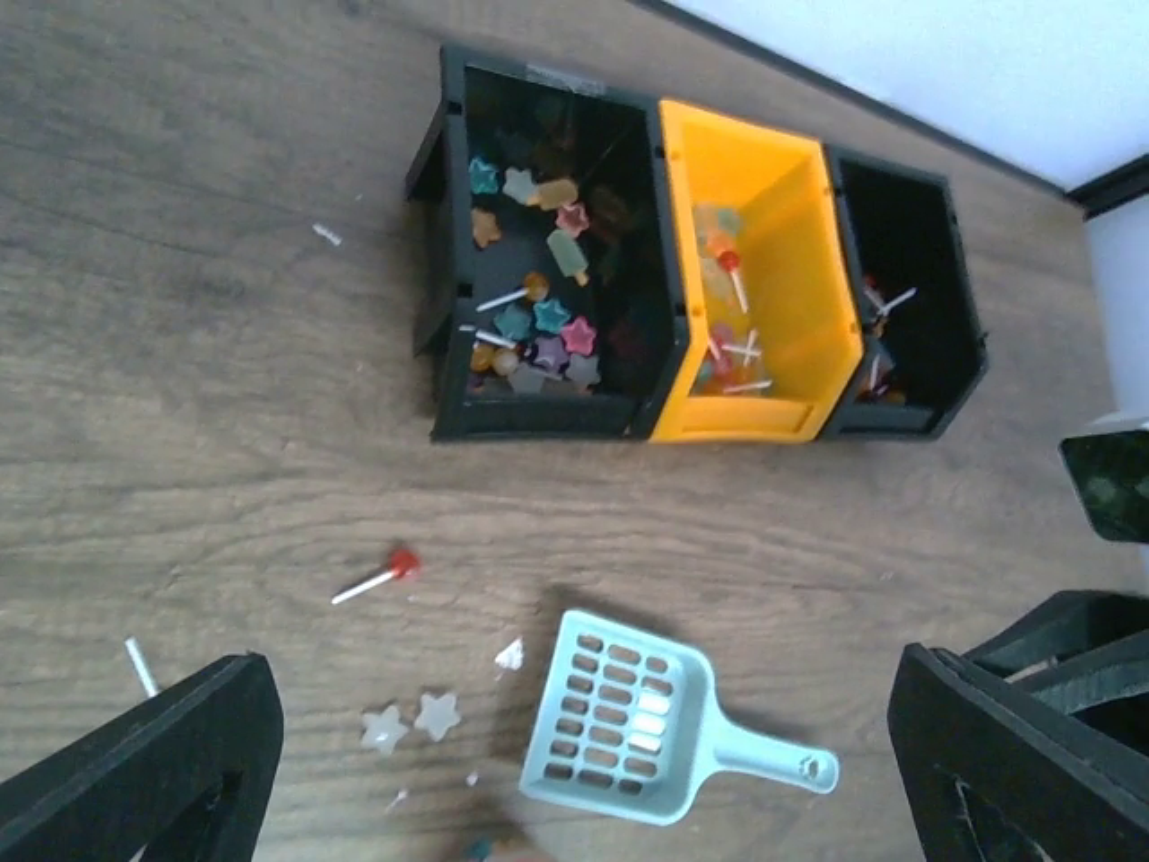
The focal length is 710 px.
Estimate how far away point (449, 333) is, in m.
0.323
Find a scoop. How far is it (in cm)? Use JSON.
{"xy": [632, 726], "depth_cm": 37.9}
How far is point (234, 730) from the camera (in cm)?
8.4
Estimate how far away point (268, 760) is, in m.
0.094
